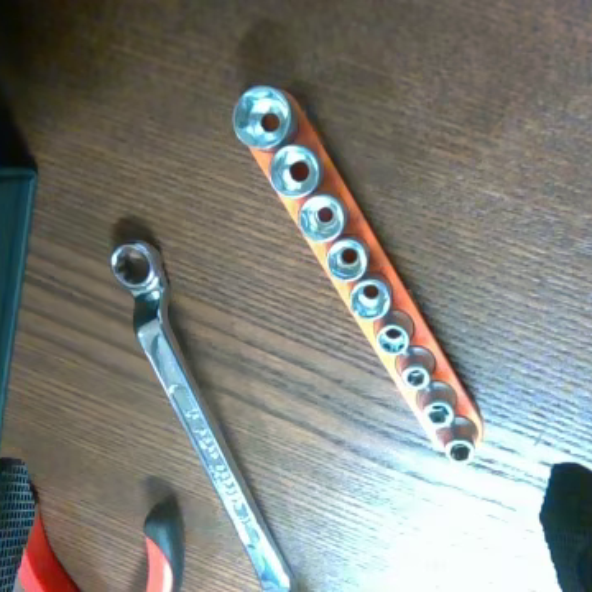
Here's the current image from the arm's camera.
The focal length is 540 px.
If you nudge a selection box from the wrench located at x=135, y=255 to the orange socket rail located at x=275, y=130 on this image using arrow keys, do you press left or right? right
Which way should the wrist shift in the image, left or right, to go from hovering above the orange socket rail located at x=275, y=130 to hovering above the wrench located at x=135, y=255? left
